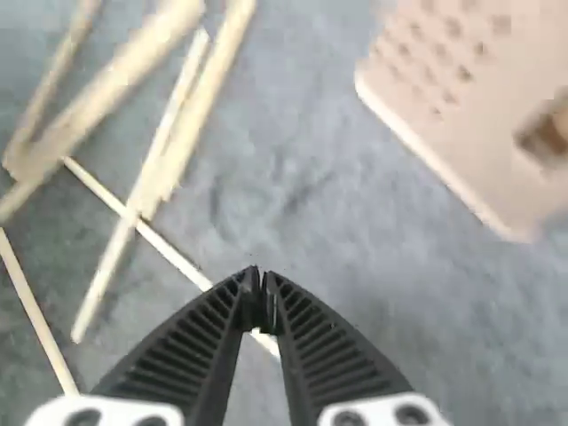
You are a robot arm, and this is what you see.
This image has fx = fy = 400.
| camera depth of the lone crosswise chopstick at (134, 217) (cm) | 22.1 |
| camera-to-spot at pixel (88, 346) distance (cm) | 19.9 |
| depth to the spot at pixel (404, 341) (cm) | 21.3 |
| the spot at pixel (73, 287) compared to the spot at pixel (87, 84), nearer | spot at pixel (73, 287) |
| distance from camera to the spot at pixel (287, 150) (cm) | 24.1 |
| the spot at pixel (445, 117) distance from viewpoint (cm) | 21.6 |
